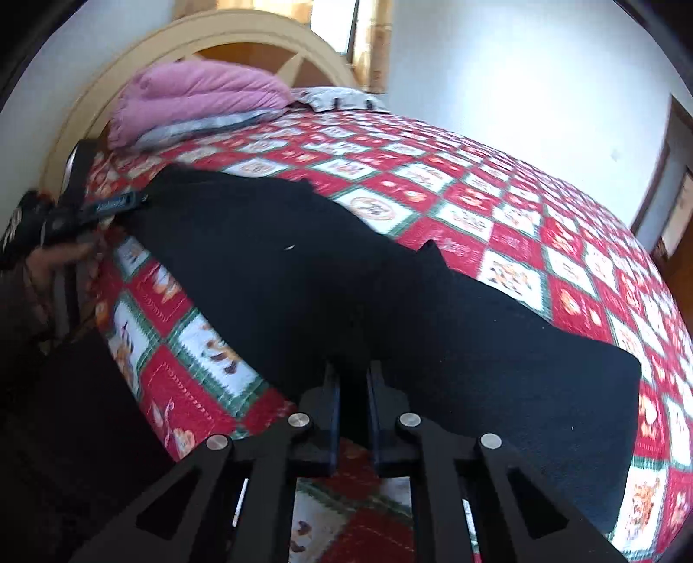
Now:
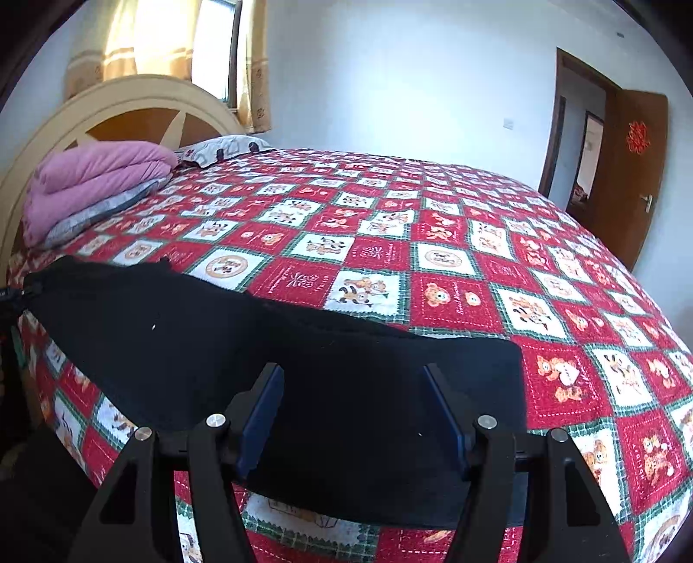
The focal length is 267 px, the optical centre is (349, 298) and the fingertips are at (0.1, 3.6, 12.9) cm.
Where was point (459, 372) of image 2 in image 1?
[595, 374]
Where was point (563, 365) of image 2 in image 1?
[648, 404]
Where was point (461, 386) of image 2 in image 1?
[593, 387]
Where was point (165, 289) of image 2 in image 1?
[308, 211]
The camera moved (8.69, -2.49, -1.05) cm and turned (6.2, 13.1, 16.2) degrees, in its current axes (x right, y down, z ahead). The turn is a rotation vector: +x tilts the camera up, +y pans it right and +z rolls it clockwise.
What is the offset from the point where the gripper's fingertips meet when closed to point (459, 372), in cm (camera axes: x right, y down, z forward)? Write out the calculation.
In image 1: (595, 374)
Lens distortion: too large to triangulate
Estimated depth ≈ 17.1 cm
Right of the camera ≈ 7.8 cm
Down from the camera ≈ 5.2 cm
Offset = (right, down, depth) - fingertips = (7.8, 5.2, 17.1) - (0.1, 3.6, 12.9) = (7.7, 1.6, 4.2) cm
Would the fingertips close on that exact spot? no
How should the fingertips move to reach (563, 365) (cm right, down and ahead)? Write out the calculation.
In image 1: (648, 404)
Lens distortion: too large to triangulate
Estimated depth ≈ 18.2 cm
Right of the camera ≈ 19.9 cm
Down from the camera ≈ 6.3 cm
Offset = (right, down, depth) - fingertips = (19.9, 6.3, 18.2) - (0.1, 3.6, 12.9) = (19.8, 2.7, 5.3) cm
Would the fingertips close on that exact spot? no
